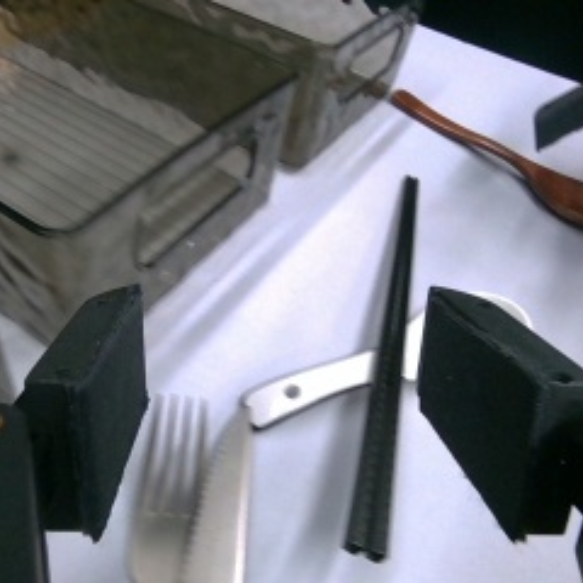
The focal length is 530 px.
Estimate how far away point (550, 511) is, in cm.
7.2
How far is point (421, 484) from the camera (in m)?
0.20
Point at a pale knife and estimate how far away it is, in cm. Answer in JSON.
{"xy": [214, 552], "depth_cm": 17.3}
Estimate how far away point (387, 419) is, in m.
0.20
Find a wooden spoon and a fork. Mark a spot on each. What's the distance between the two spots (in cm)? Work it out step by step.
Wooden spoon: at (579, 202), depth ≈ 32.0 cm
Fork: at (176, 450), depth ≈ 19.9 cm
Gap across the image ≈ 25.8 cm
Depth gap = 32.0 − 19.9 = 12.1 cm
Straight-line distance = √(gap across the image² + depth gap²) = √(25.8² + 12.1²) = 28.5 cm
